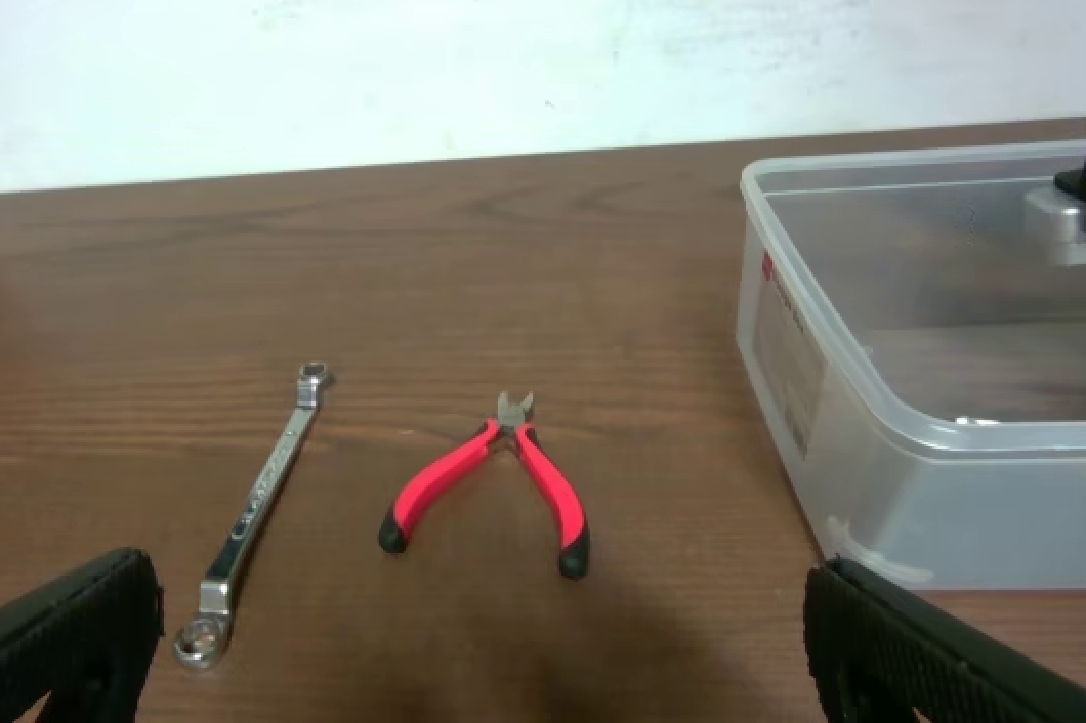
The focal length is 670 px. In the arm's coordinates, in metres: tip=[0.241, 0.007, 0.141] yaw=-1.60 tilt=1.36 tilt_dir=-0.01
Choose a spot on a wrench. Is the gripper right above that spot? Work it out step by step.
Wrench: at (203, 638)
Spot straight below the gripper: below the image
Offset right in the image ≈ -0.119 m
Offset up in the image ≈ 0.079 m
Image right, in the arm's axes = (cos(yaw), sin(yaw)) = (cos(-1.60), sin(-1.60)) = (-0.029, -1.000)
Image up, in the arm's axes = (-sin(yaw), cos(yaw)) = (1.000, -0.029)
Move = offset right * image right + offset up * image up = -0.119 * (-0.029, -1.000) + 0.079 * (1.000, -0.029) = (0.082, 0.117) m
Goal = tip + move = (0.241, 0.007) + (0.082, 0.117) = (0.323, 0.124) m
Distance to move = sqrt(0.082^2 + 0.117^2) = 0.143 m
Lined up (within 0.02 m)? 0.143 >= 0.02, so no
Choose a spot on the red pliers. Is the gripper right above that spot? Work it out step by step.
Red pliers: at (441, 476)
Spot straight below the gripper: below the image
Offset right in the image ≈ -0.029 m
Offset up in the image ≈ 0.148 m
Image right, in the arm's axes = (cos(yaw), sin(yaw)) = (cos(-1.60), sin(-1.60)) = (-0.029, -1.000)
Image up, in the arm's axes = (-sin(yaw), cos(yaw)) = (1.000, -0.029)
Move = offset right * image right + offset up * image up = -0.029 * (-0.029, -1.000) + 0.148 * (1.000, -0.029) = (0.149, 0.025) m
Goal = tip + move = (0.241, 0.007) + (0.149, 0.025) = (0.390, 0.032) m
Distance to move = sqrt(0.149^2 + 0.025^2) = 0.151 m
Lined up (within 0.02 m)? 0.151 >= 0.02, so no
